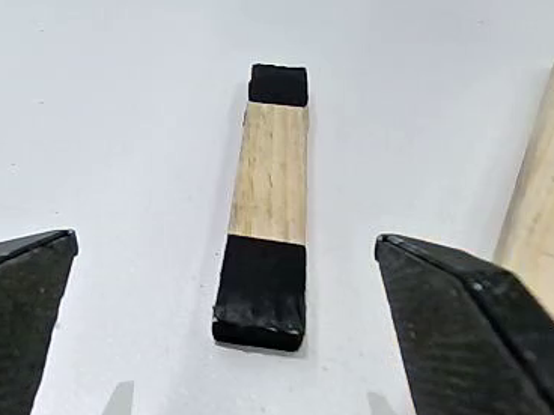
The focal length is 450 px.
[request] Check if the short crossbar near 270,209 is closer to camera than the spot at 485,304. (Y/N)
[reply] N.
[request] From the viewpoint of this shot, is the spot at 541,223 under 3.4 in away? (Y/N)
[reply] N.
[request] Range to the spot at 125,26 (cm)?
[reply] Roughly 26.1 cm.
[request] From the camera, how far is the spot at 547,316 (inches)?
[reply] Roughly 2.6 in.
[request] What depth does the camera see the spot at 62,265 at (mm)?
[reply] Roughly 92 mm.
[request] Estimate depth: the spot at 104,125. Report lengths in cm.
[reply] Roughly 20.2 cm.
